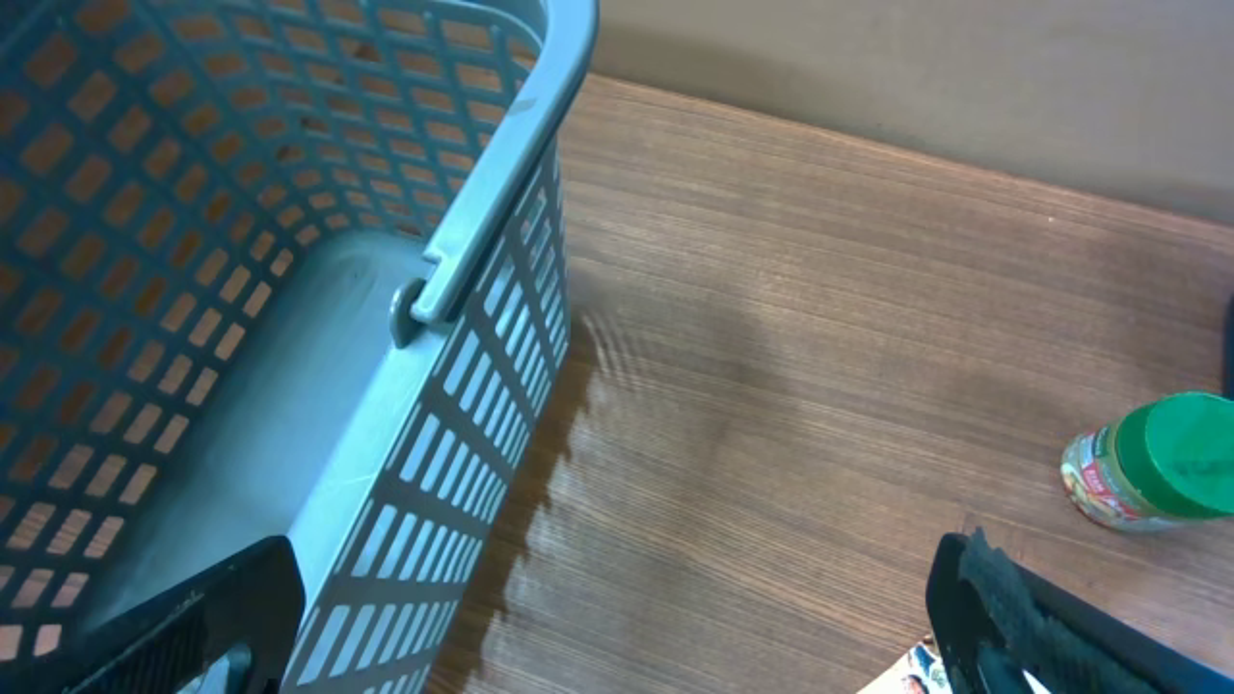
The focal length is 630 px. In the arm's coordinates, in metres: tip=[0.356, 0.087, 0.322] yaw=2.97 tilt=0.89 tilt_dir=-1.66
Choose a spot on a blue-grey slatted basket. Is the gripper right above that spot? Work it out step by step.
Blue-grey slatted basket: pixel (465, 253)
Where the gripper would land: (663, 619)
Gap right in the image ≈ -0.050 m
Gap up in the image ≈ 0.095 m
Image right, in the arm's axes = (cos(yaw), sin(yaw)) = (cos(2.97), sin(2.97)) = (-0.985, 0.171)
Image up, in the arm's axes = (-sin(yaw), cos(yaw)) = (-0.171, -0.985)
Move = gap right × image right + gap up × image up = -0.050 × (-0.985, 0.171) + 0.095 × (-0.171, -0.985) = (0.033, -0.102) m
Goal = tip + move = (0.356, 0.087) + (0.033, -0.102) = (0.389, -0.015) m
Distance to move = √(0.033² + (-0.102)²) = 0.107 m
Lined up (within 0.02 m)? 0.107 ≥ 0.02, so no
